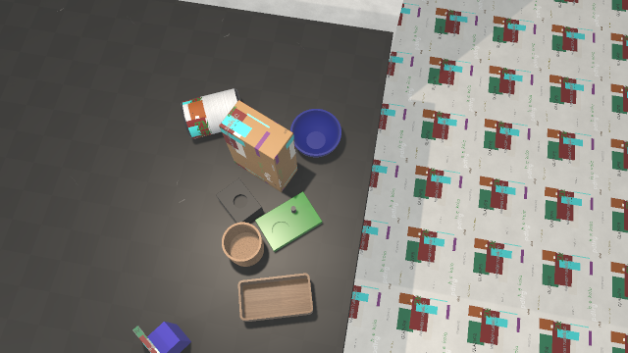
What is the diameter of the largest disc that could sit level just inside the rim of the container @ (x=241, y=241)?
~6.1 cm
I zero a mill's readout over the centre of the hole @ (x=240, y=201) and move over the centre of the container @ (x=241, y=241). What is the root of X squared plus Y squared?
~8.2 cm
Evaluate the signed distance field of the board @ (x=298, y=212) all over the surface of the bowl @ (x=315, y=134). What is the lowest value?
~6.7 cm
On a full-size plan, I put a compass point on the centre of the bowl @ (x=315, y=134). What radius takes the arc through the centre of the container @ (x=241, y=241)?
~24.9 cm
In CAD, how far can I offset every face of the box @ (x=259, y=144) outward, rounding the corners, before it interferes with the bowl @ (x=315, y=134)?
~2.1 cm
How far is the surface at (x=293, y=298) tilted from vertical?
~90 degrees
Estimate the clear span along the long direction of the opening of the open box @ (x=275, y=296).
~11.7 cm
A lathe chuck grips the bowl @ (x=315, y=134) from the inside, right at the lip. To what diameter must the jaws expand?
~8.9 cm
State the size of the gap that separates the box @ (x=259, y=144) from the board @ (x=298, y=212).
~2.4 cm
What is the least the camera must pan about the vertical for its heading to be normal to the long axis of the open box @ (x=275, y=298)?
~6 degrees
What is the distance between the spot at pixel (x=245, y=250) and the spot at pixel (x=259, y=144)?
~22.1 cm
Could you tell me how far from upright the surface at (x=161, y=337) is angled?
~90 degrees
